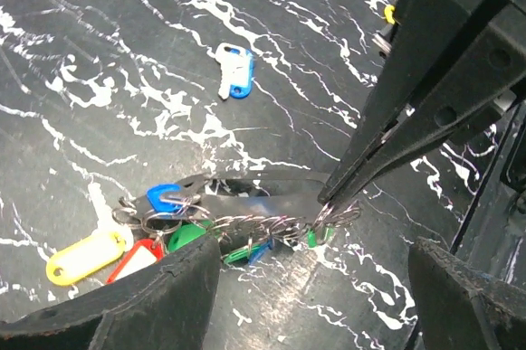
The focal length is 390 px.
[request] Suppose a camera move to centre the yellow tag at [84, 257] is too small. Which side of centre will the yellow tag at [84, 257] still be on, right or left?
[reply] left
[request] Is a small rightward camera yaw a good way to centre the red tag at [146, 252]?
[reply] no
